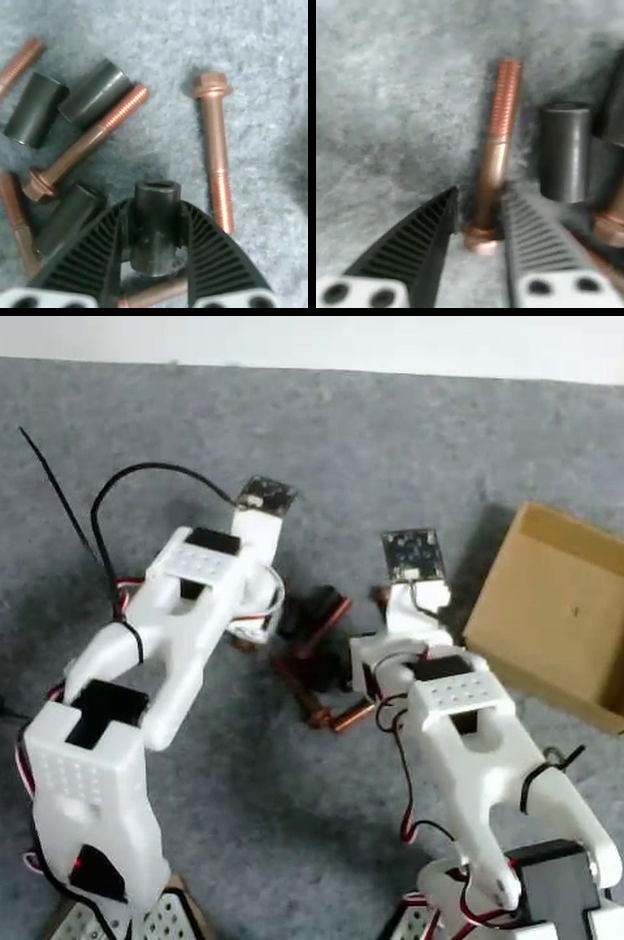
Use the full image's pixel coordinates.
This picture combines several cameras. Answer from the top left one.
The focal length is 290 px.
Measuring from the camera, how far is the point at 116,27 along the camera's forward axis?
0.497 feet

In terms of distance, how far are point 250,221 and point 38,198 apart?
9.6 centimetres

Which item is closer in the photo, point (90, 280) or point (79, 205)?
point (90, 280)

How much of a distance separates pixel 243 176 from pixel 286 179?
20 mm

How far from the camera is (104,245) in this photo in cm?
9.7

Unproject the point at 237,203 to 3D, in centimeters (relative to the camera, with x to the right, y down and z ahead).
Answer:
(3.9, 2.3, 13.4)

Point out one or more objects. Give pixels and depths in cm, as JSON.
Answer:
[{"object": "sleeve", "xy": [158, 189], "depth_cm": 11.1}]

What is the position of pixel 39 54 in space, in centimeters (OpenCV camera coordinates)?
(-5.8, -5.1, 15.3)

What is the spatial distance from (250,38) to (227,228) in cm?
9.3

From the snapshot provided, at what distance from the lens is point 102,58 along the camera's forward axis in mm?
150

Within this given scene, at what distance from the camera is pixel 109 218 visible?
0.111 meters

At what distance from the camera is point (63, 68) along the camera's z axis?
15.2cm

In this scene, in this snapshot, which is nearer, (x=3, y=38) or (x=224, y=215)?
(x=224, y=215)

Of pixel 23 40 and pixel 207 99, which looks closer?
pixel 207 99

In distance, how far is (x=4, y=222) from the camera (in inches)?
5.77

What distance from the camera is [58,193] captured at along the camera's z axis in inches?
5.46

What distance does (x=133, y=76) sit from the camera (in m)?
0.147

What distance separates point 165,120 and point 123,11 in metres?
0.062
